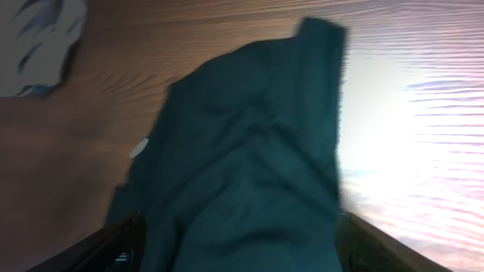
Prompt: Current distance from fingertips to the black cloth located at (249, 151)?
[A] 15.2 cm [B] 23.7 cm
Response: B

